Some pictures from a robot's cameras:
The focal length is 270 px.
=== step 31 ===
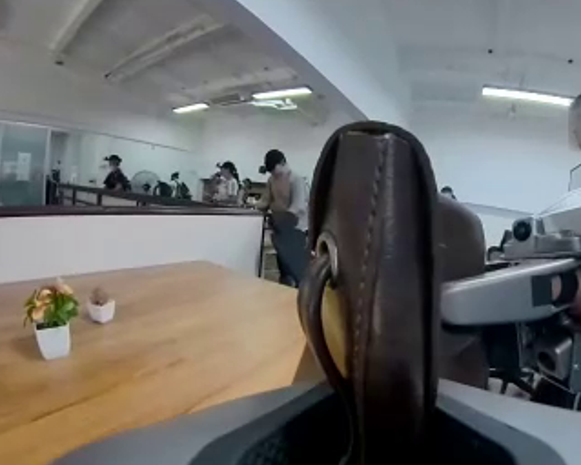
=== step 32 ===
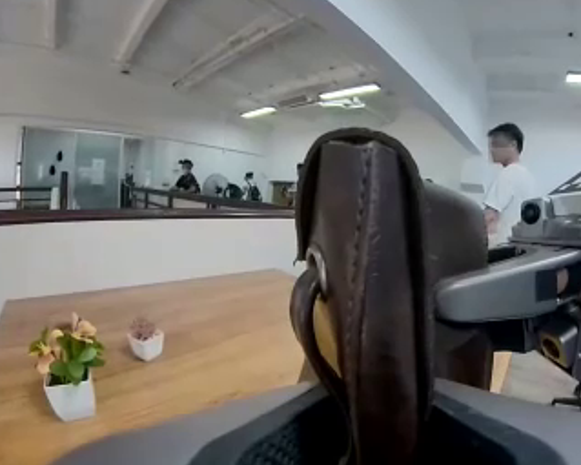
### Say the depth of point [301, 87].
5.17 meters

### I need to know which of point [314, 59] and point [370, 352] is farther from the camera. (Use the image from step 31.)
point [314, 59]

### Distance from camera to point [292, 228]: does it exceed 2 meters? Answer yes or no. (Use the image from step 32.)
no

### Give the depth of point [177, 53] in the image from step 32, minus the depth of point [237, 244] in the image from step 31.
3.00 meters

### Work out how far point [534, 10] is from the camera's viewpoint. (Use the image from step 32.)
1.70 meters

